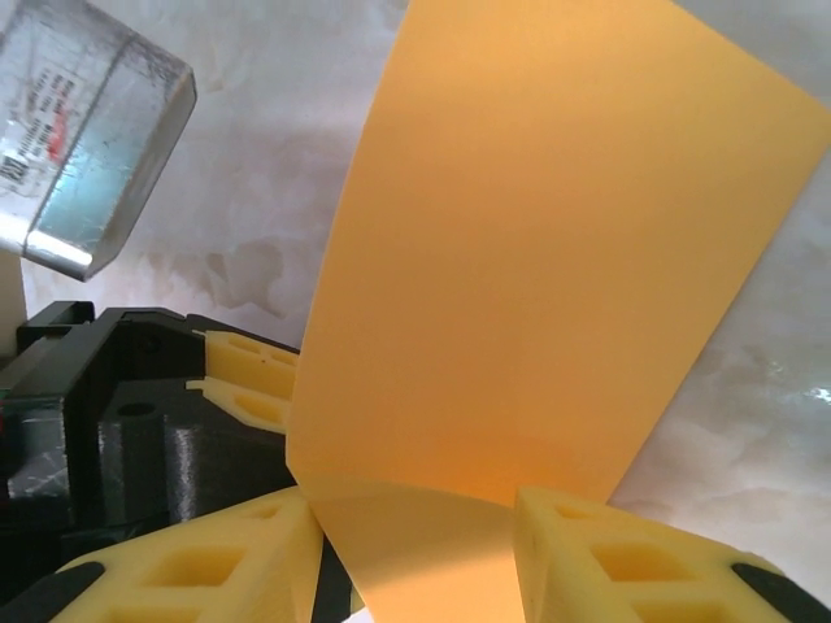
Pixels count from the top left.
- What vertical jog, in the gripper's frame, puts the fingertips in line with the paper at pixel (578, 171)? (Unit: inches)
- Up 2.1 inches.
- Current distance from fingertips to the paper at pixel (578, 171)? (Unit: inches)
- 3.0 inches.
